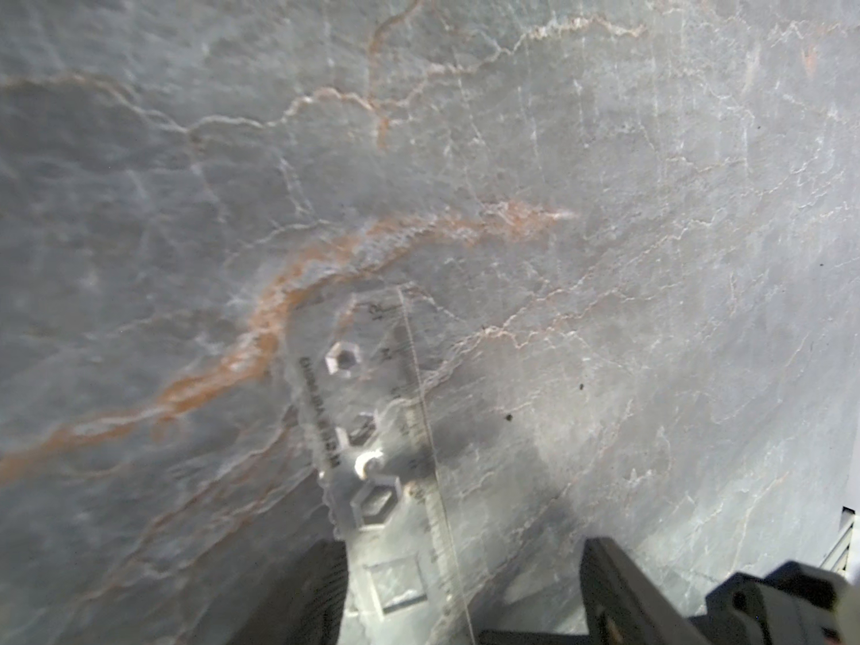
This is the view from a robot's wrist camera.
On the wrist cam picture, the grey stencil ruler is away from where the fingers aim, vertically, by 1.5 inches down.
To line the gripper up with the grey stencil ruler, it needs to move 0.6 inches left.
The distance from the camera to the grey stencil ruler comes out to 4.5 inches.
